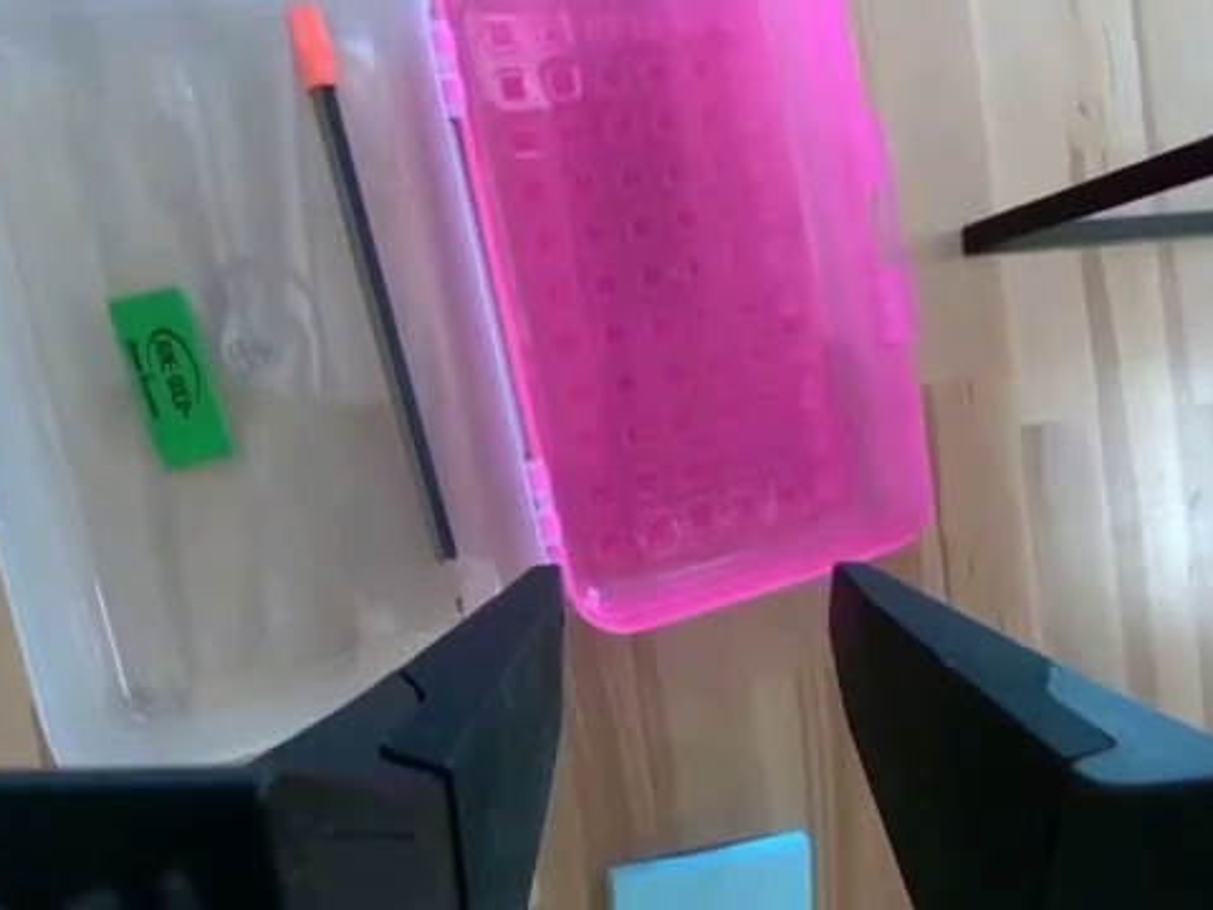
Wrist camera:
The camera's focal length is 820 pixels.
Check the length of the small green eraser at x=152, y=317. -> 5.0 centimetres.
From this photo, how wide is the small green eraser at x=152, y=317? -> 2.1 centimetres.
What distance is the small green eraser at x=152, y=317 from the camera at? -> 22.8 centimetres.
